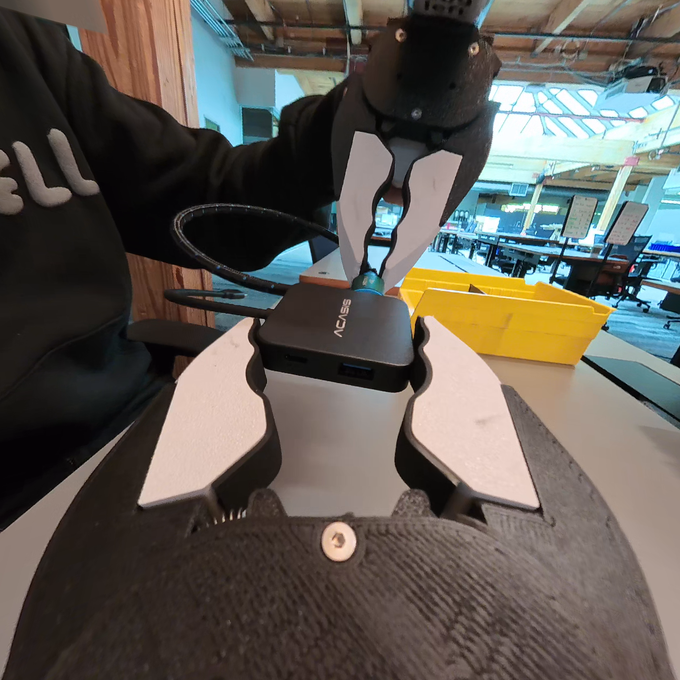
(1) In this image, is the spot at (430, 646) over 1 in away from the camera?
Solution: yep
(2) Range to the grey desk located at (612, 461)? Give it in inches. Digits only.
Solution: 11.1
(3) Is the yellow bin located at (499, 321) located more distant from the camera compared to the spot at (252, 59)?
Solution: nope
